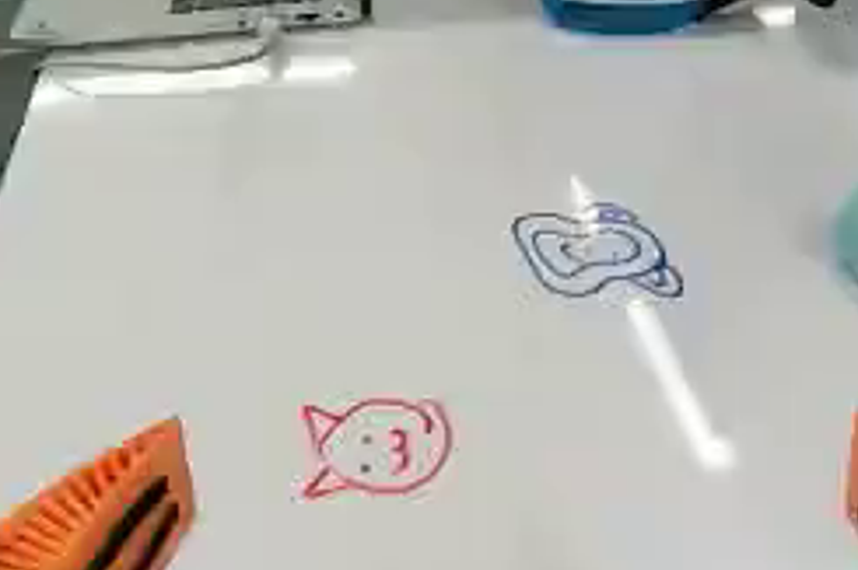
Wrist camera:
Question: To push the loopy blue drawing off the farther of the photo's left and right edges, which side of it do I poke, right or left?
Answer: Right

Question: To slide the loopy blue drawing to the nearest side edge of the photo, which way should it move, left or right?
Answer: Right

